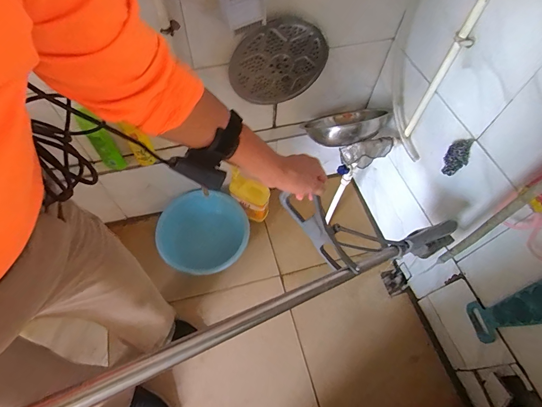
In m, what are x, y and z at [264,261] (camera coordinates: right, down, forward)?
(-0.026, 0.220, 1.224)

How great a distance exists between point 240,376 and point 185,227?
543 mm

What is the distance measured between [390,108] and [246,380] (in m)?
0.962

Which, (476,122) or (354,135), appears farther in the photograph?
(354,135)

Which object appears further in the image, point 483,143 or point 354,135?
point 354,135

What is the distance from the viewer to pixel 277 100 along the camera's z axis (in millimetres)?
1010

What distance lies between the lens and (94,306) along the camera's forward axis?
552 mm

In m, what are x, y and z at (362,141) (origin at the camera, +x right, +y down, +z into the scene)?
(0.274, -0.185, 0.977)

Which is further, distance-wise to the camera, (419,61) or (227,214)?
(227,214)

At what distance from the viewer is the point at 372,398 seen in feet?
3.372

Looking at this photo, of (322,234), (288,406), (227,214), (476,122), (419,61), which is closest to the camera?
(322,234)

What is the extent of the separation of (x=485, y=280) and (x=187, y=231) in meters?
0.946

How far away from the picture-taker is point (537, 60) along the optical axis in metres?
0.602

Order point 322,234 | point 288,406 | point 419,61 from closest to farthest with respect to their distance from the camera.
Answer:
point 322,234 < point 419,61 < point 288,406

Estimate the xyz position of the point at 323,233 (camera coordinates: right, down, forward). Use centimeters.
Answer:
(8.8, 5.0, 54.1)

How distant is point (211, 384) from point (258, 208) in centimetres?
59.8

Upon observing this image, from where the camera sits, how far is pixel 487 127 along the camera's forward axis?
0.748 m

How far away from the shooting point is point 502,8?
2.109ft

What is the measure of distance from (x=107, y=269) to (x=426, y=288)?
3.148 ft

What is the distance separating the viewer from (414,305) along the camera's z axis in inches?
46.48

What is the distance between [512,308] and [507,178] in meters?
0.318

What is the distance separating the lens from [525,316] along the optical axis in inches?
28.80

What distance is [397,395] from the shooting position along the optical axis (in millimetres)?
1029
